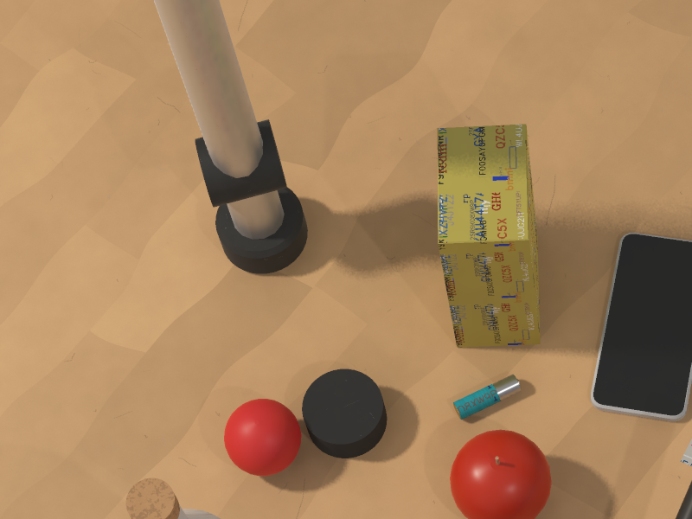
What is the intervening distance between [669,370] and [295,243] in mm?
301

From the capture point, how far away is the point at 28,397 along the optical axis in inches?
70.15

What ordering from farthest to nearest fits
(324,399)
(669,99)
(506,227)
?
(669,99) > (324,399) > (506,227)

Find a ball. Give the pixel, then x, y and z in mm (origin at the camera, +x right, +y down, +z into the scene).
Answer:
(262, 437), at (-60, 129, 1685)

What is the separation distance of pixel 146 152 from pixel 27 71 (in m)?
0.13

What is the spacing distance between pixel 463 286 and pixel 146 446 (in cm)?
27.7

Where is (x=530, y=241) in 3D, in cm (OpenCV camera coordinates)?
(12.9, -1.2, 162.4)

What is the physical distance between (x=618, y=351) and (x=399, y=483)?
191mm

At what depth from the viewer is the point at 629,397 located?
171.5cm

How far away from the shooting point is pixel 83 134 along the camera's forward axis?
188.2cm

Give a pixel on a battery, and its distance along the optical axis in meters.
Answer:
(487, 396), 1.722 meters

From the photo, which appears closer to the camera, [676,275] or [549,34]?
[676,275]

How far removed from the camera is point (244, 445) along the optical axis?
1.69 meters

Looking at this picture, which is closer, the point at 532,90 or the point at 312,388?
the point at 312,388

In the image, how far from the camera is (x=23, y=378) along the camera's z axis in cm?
179.0

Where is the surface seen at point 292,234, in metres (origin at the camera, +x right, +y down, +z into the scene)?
(-0.041, -0.019, 1.780)

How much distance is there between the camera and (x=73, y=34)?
1926 mm

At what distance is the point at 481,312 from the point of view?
170.2 centimetres

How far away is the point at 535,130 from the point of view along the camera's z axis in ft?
6.02
